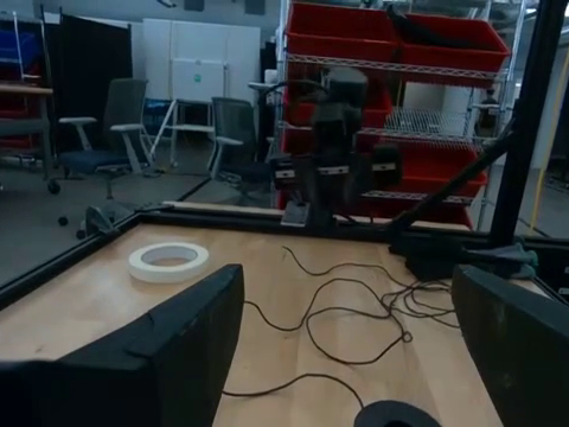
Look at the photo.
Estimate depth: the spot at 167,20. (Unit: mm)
The camera is separated from the spot at 167,20 by 4478 mm.
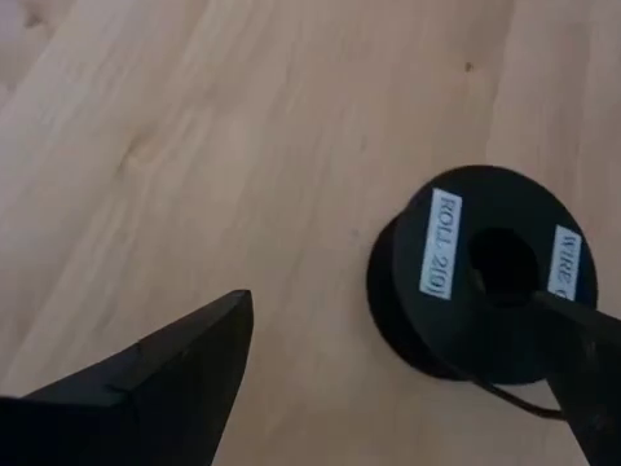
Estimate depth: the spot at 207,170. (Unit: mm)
The camera is separated from the spot at 207,170 by 156 mm.
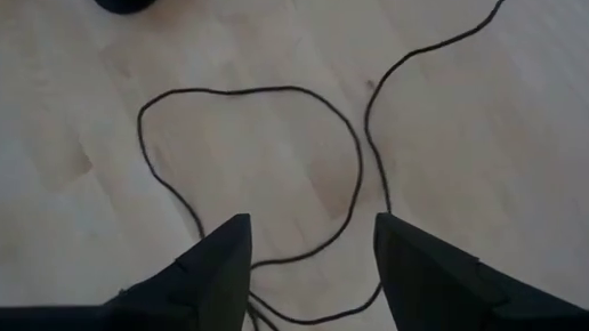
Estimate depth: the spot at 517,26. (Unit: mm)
The camera is separated from the spot at 517,26 by 205 mm.
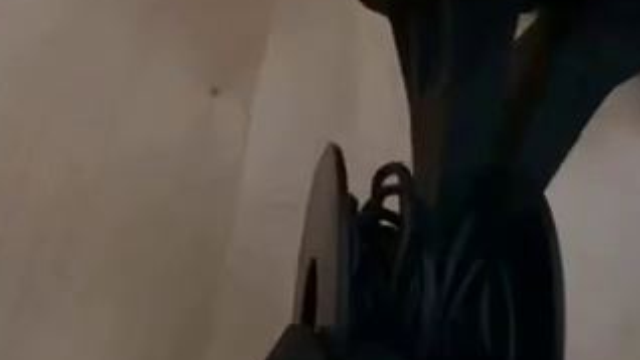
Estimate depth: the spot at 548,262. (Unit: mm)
The camera is separated from the spot at 548,262 by 127 mm.
